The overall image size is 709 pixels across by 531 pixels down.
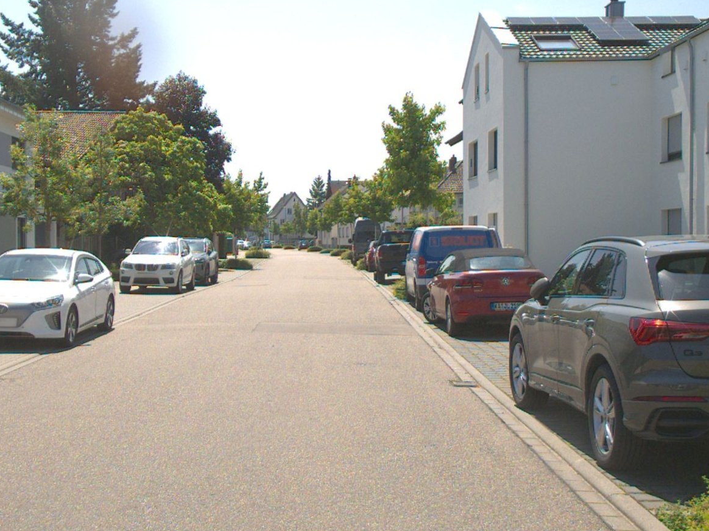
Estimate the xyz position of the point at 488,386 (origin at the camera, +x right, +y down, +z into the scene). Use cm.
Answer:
(154, 133, 1147)

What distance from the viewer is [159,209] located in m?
49.0

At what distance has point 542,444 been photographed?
26.4 feet

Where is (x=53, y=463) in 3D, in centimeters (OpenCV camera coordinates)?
(-221, 139, 713)

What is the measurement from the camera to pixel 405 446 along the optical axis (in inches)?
309

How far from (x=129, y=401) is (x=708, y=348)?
5882mm

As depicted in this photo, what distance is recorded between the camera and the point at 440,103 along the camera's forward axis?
28.7 metres

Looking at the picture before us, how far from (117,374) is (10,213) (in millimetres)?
19862

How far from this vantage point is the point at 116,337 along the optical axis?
16.9 m

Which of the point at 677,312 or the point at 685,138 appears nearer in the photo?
the point at 677,312

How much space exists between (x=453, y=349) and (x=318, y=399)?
209 inches

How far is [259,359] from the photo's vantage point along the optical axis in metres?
13.5

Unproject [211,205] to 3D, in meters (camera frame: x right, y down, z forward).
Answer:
(-7.52, -2.97, 51.17)

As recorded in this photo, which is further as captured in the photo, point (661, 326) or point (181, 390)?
point (181, 390)

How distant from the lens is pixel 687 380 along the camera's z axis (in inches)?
252

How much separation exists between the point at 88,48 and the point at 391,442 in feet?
211

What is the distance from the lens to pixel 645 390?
6.56 meters

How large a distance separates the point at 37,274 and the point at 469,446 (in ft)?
38.2

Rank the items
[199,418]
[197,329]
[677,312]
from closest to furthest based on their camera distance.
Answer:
[677,312]
[199,418]
[197,329]

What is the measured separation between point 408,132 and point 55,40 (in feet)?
148

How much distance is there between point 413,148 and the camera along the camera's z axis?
28.4 m

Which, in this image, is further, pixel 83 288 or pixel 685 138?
pixel 685 138

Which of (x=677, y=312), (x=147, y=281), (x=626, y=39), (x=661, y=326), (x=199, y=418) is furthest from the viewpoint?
(x=626, y=39)
